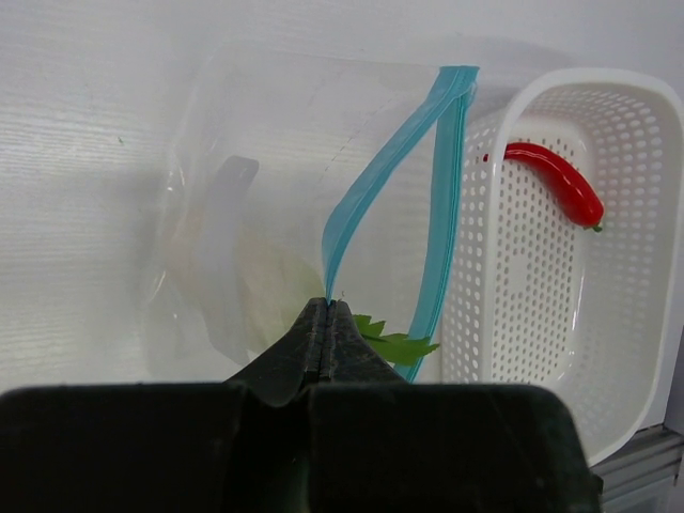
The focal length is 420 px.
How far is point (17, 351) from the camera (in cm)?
25.6
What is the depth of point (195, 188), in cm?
28.4
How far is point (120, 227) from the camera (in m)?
0.269
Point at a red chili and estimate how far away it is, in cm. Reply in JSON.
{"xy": [555, 182], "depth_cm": 40.1}
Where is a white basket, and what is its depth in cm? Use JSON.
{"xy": [640, 320], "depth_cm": 42.7}
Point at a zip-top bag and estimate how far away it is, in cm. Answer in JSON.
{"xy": [267, 160], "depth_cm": 30.1}
